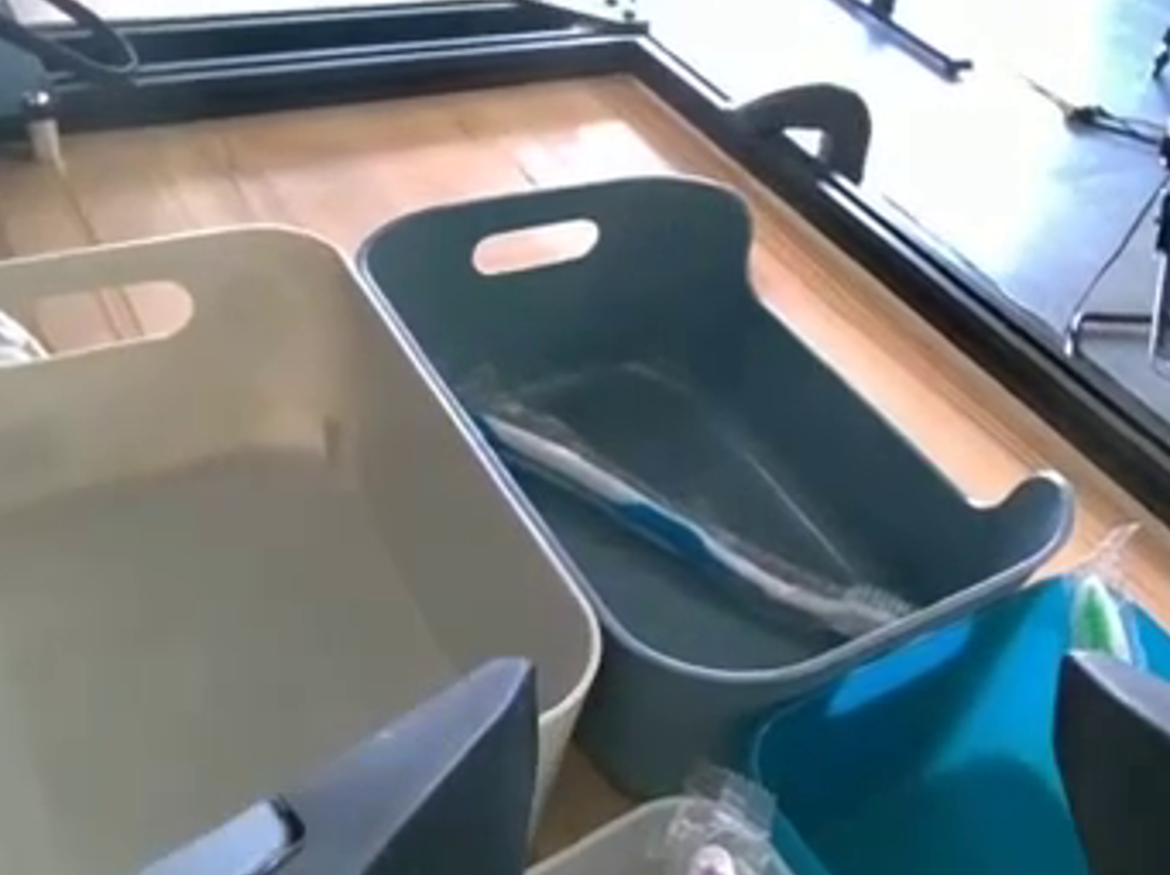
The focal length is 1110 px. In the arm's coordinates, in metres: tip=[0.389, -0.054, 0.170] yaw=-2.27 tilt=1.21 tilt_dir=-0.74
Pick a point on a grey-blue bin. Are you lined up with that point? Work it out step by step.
Grey-blue bin: at (626, 337)
Going straight down, the gripper lands: below the image
Error right in the image ≈ -0.026 m
Error up in the image ≈ 0.284 m
Image right, in the arm's axes = (cos(yaw), sin(yaw)) = (cos(-2.27), sin(-2.27)) = (-0.644, -0.765)
Image up, in the arm's axes = (-sin(yaw), cos(yaw)) = (0.765, -0.644)
Move = error right · image right + error up · image up = -0.026 · (-0.644, -0.765) + 0.284 · (0.765, -0.644) = (0.234, -0.163) m
Target = tip + move = (0.389, -0.054) + (0.234, -0.163) = (0.623, -0.217) m
Length of the move = √(0.234² + (-0.163)²) = 0.285 m
Lined up (within 0.02 m)? 0.285 ≥ 0.02, so no
